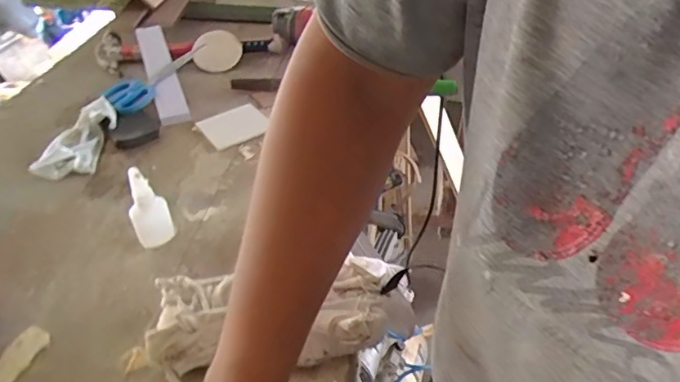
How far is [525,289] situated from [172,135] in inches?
23.91

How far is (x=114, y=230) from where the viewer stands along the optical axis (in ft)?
1.925

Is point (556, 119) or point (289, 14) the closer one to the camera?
point (556, 119)

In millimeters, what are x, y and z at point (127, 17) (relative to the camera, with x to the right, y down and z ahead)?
(-432, -354, 1024)

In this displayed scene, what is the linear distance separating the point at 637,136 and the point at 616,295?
0.223 feet

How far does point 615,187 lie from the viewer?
193mm

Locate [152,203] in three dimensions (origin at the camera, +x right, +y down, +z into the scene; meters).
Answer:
(-0.204, 0.014, 0.546)

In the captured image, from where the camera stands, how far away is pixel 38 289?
1.699 ft

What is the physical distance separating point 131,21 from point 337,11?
2.912ft

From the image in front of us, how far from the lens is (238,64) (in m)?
0.924

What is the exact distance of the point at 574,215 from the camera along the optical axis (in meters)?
0.212

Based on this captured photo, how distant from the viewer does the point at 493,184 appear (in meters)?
0.231

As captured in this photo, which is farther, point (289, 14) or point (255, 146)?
point (289, 14)

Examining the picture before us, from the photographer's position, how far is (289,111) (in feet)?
0.992

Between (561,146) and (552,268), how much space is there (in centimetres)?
5.9

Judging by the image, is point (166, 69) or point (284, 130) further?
point (166, 69)

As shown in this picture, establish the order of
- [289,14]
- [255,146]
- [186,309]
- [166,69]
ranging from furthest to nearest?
[289,14], [166,69], [255,146], [186,309]

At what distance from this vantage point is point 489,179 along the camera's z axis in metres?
0.234

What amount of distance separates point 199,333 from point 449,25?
32.9 cm

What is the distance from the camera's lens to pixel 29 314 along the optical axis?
0.494m

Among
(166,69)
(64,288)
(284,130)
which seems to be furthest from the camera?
(166,69)

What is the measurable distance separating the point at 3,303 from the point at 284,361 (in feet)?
1.109

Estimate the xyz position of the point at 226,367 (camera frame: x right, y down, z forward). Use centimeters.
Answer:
(-7.2, 11.2, 31.8)
